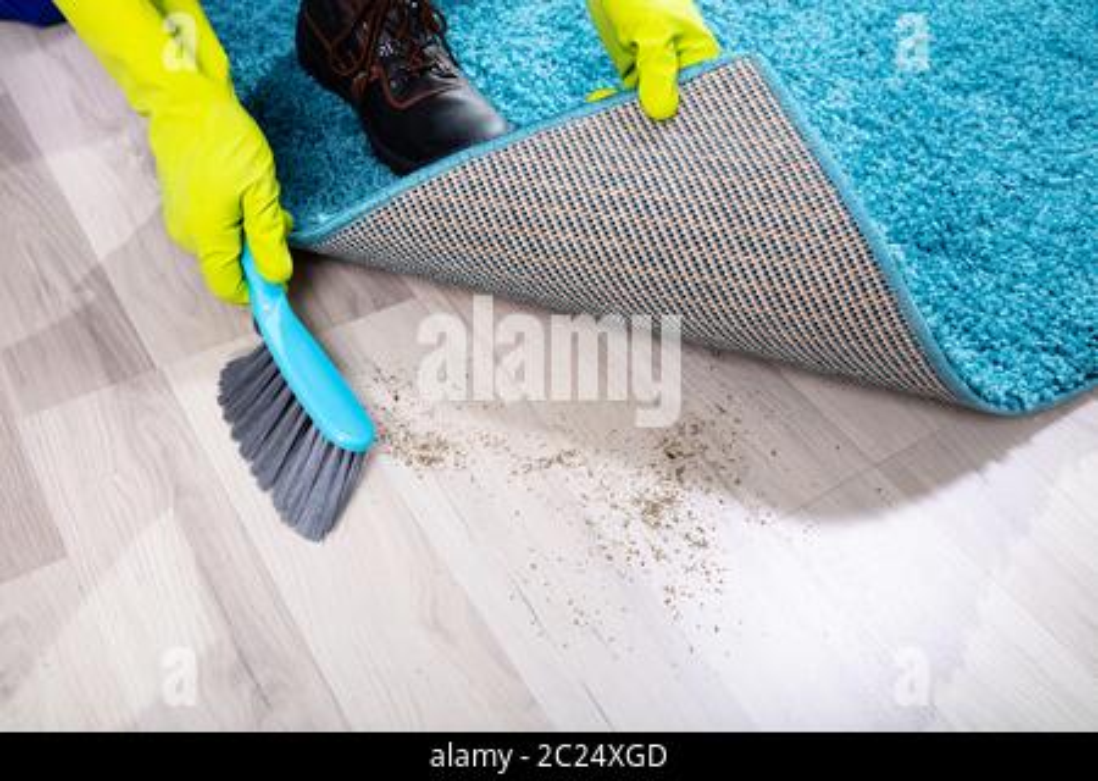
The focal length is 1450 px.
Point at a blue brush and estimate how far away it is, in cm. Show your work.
Pixel: (294, 416)
Edges: (247, 250), (325, 533)
Size in pixels = sqrt((325 - 247)**2 + (533 - 250)**2) = 294 px
True size ~ 21.0 cm
Distance = focal length * true size / size in pixels = 1450 * 21.0 / 294 = 103.6 cm
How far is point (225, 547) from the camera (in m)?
1.002
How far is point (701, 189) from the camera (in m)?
1.029
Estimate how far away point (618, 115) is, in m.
1.052
